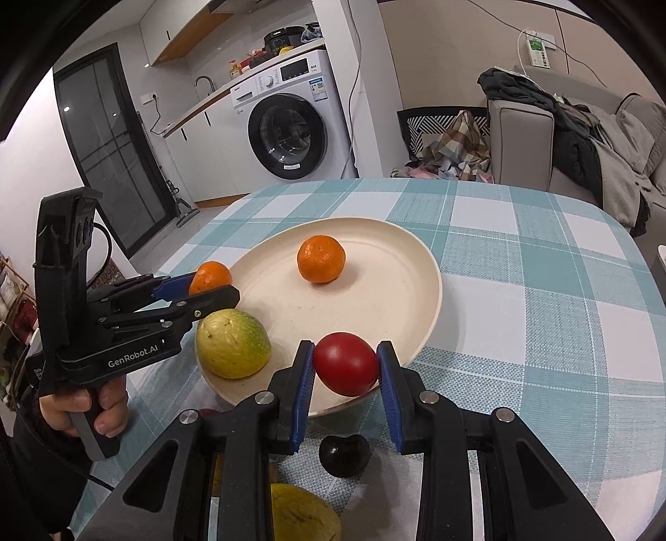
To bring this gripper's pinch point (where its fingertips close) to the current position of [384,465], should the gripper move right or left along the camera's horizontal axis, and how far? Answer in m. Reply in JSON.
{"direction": "right", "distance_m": 0.021}

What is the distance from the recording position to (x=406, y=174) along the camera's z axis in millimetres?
1278

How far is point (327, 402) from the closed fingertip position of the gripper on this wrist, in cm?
2.9

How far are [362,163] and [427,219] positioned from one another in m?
1.040

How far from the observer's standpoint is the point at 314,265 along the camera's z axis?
20.4cm

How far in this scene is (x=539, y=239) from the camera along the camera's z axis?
0.209 m

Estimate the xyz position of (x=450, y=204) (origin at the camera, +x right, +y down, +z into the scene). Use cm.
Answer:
(13.2, -10.4, 28.7)

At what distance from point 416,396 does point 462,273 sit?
0.153 meters

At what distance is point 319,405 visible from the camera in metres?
0.131

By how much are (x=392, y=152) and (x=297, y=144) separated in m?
0.565

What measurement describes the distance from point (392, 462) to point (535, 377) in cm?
10.5

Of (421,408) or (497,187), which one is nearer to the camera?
(421,408)

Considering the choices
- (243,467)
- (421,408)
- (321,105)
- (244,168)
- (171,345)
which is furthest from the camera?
(244,168)

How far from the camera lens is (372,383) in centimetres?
11.0

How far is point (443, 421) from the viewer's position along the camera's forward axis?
0.064m

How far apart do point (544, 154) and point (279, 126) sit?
132.0cm

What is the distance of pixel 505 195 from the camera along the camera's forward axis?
280mm

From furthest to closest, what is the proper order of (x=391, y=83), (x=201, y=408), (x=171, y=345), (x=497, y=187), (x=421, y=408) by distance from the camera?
1. (x=391, y=83)
2. (x=497, y=187)
3. (x=201, y=408)
4. (x=171, y=345)
5. (x=421, y=408)

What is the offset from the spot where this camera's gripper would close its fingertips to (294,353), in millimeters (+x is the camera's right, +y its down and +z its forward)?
(-38, 12, 50)

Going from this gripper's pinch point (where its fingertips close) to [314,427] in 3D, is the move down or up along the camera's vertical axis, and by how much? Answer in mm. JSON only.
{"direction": "down", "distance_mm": 49}

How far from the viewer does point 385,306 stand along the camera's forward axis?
19.0 cm

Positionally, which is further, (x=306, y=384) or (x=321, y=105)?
(x=321, y=105)

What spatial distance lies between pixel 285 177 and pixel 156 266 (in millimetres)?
1230

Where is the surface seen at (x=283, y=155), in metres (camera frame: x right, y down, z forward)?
(-0.342, -0.748, 1.269)

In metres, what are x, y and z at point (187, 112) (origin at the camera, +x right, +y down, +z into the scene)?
(-1.258, -1.410, 1.388)

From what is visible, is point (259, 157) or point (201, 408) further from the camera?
point (259, 157)

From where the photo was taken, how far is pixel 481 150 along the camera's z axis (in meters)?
1.187
